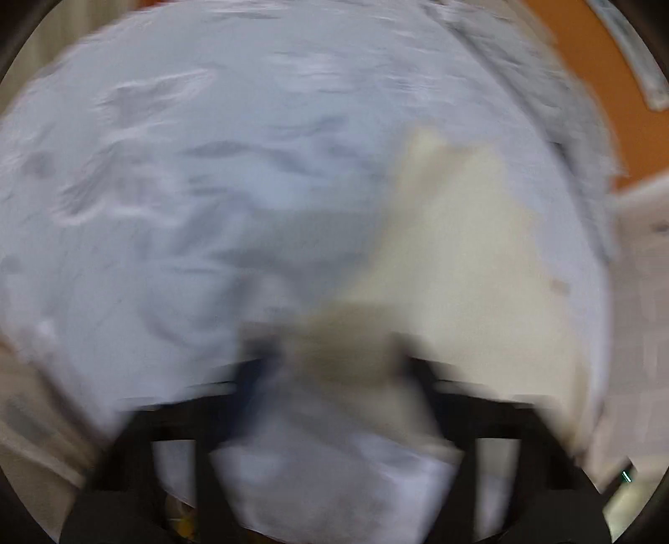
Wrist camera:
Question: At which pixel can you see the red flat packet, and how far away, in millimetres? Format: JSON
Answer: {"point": null, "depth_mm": null}

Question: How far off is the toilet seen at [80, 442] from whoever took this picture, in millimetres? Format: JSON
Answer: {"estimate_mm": null}

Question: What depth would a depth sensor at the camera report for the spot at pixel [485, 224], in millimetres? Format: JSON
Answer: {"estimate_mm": 211}

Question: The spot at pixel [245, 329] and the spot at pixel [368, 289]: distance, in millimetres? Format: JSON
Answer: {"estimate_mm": 70}

